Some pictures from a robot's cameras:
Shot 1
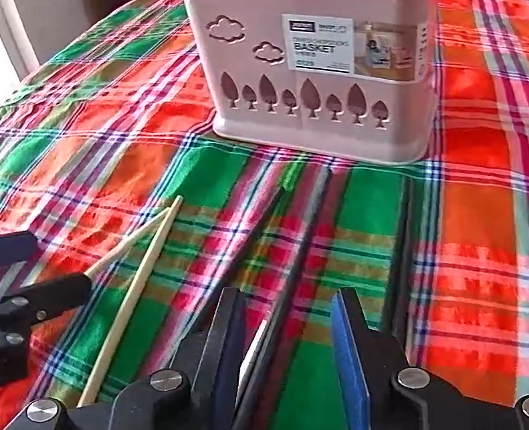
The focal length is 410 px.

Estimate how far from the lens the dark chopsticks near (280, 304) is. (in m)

0.184

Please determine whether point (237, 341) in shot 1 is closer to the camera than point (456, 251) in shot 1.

yes

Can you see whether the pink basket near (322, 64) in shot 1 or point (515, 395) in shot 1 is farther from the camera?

pink basket near (322, 64) in shot 1

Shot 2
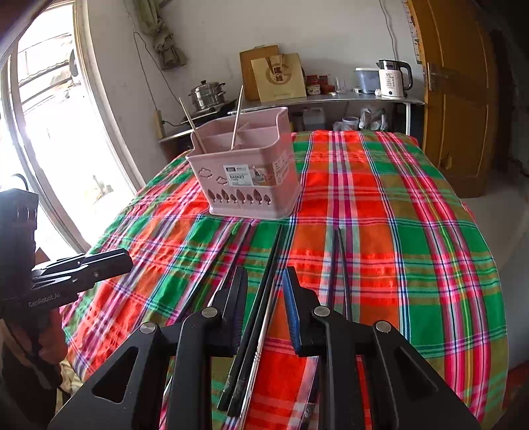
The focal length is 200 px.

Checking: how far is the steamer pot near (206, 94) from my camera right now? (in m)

1.197

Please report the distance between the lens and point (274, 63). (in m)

0.990

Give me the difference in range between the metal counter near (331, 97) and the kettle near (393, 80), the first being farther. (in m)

0.264

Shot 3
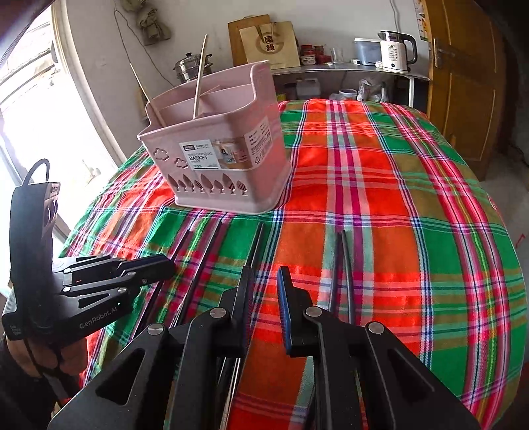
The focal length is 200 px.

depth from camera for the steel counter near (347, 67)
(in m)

0.771

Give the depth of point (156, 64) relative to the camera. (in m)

1.094

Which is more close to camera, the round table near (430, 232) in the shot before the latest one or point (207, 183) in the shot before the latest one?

round table near (430, 232) in the shot before the latest one

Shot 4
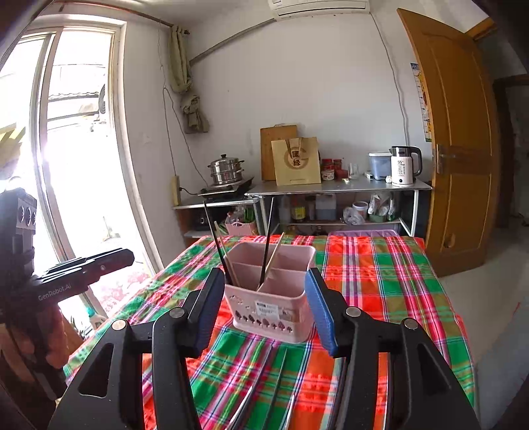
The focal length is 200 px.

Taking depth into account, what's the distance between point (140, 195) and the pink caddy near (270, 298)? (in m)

1.337

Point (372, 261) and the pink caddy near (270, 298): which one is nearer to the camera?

pink caddy near (270, 298)

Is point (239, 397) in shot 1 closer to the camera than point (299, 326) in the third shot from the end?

no

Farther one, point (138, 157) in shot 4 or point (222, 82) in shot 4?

point (222, 82) in shot 4

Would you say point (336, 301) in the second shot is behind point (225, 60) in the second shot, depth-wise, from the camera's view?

no

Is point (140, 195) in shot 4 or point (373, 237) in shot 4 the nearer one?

point (373, 237) in shot 4

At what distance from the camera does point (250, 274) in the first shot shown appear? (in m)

0.199

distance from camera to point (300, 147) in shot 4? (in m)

1.268

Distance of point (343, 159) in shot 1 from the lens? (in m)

0.247

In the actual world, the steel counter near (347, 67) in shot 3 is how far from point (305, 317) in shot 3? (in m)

1.181

